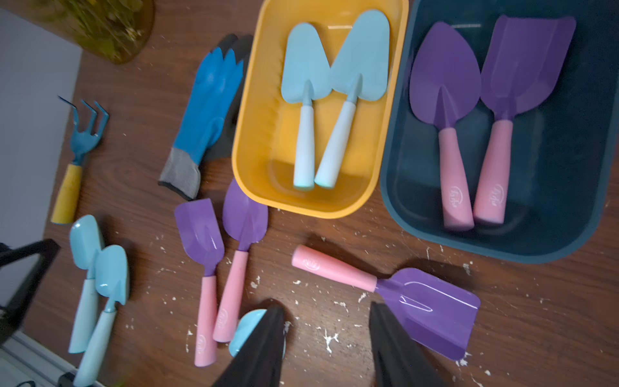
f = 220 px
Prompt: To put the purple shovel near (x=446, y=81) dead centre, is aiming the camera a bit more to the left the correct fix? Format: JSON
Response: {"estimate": "no"}

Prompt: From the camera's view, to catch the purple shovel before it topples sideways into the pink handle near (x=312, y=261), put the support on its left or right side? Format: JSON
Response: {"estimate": "left"}

